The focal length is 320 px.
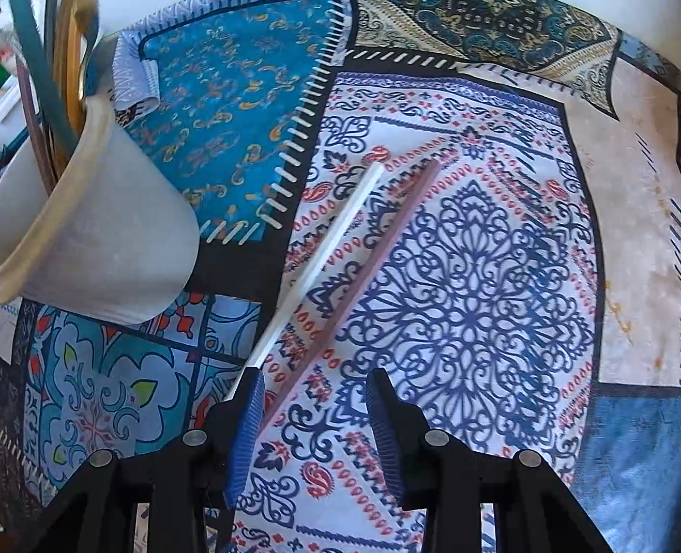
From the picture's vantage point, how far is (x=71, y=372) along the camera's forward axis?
143mm

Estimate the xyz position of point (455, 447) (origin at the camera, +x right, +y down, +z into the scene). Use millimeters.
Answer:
(31, 43, 70)

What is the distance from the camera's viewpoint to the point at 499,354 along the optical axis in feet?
0.423

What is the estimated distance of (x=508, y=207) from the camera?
150mm

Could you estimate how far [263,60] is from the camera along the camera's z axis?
0.685 feet

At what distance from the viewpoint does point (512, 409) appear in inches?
4.75

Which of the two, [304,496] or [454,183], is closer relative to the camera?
[304,496]

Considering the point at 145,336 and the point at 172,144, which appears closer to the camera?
the point at 145,336

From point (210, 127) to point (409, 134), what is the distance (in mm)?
131

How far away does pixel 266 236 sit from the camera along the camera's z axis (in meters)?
0.157

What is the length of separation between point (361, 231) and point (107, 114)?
12.3 cm

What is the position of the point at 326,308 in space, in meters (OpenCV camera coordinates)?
(-0.006, 0.014, 0.142)

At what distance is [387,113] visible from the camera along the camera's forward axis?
0.569 feet

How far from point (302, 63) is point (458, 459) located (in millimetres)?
253

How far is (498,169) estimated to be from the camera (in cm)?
15.8

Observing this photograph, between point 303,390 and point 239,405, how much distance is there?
0.048 metres

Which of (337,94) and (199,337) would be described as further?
(337,94)
